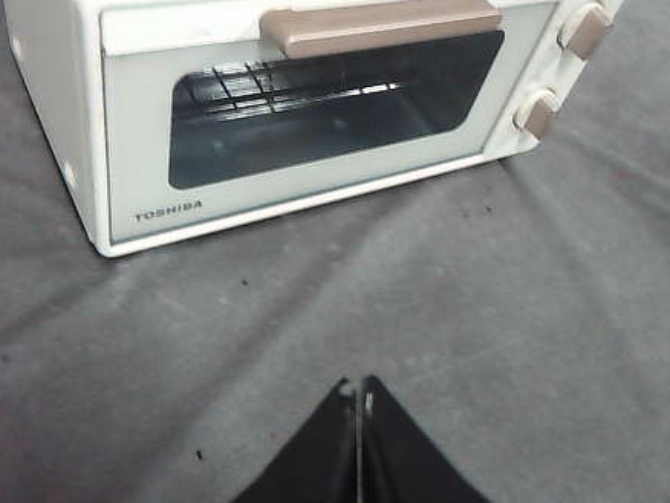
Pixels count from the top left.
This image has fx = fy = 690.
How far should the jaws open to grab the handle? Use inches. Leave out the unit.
0.9
